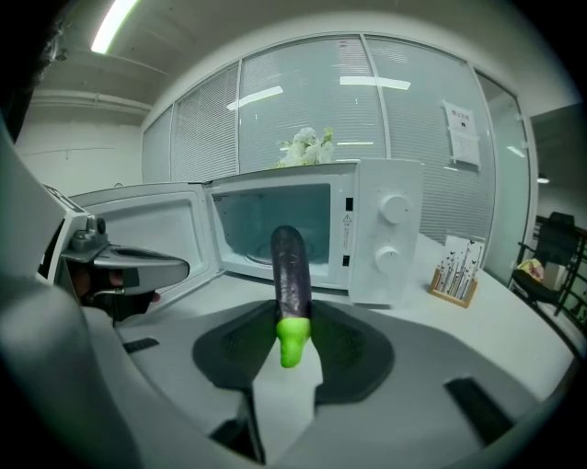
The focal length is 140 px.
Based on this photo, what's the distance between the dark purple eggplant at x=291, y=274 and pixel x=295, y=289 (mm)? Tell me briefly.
14 mm or so.
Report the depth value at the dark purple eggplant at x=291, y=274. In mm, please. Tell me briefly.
120 mm.
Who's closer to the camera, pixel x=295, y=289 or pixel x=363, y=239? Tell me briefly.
Pixel x=295, y=289 is the nearer one.
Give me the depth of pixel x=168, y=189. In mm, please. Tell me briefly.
I'd say 217 mm.
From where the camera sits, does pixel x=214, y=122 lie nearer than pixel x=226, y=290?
Nope.
